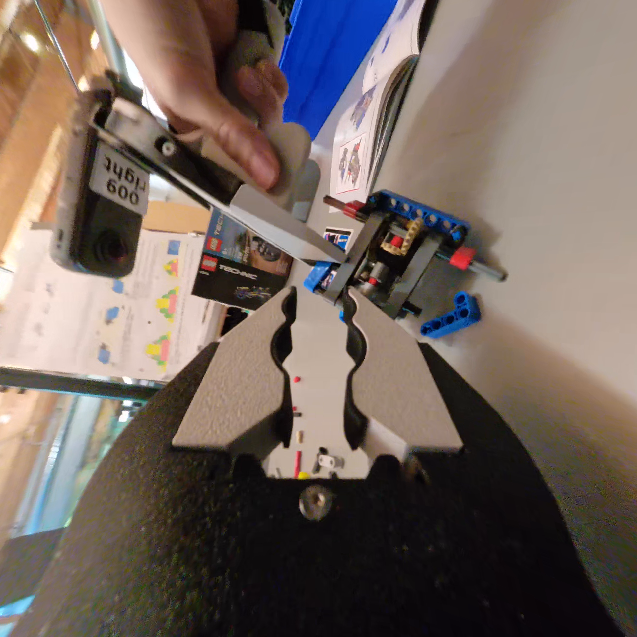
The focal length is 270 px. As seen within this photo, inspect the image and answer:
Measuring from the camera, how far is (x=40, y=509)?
437.6 cm

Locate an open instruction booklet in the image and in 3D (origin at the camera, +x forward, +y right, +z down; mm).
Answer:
(379, 114), at (250, 57, -191)

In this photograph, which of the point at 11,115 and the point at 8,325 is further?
the point at 11,115

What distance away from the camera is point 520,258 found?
12.1 centimetres

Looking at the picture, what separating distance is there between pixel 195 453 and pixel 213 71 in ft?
0.57

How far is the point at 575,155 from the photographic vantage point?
110mm

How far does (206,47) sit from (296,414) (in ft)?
0.93

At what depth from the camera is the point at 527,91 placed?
0.14 m

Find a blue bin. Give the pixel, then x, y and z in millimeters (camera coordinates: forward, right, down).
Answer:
[321, 51], at (379, 4, -378)

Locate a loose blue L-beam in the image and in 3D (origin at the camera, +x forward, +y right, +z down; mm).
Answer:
(451,317), at (139, 69, -1)

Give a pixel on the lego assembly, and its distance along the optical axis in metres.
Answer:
(396,248), 0.140 metres

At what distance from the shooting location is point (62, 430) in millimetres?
4572

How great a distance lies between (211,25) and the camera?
141 mm

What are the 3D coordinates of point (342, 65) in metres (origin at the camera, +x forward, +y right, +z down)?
(0.395, 0.036, -0.374)

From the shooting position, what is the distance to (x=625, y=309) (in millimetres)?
87

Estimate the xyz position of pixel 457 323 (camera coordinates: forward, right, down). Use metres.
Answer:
(0.133, 0.069, 0.003)

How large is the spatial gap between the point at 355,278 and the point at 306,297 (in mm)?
214

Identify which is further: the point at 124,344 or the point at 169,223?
the point at 169,223

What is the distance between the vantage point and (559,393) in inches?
3.81

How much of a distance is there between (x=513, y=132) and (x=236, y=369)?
179 millimetres

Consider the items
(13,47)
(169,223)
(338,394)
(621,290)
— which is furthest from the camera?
(13,47)
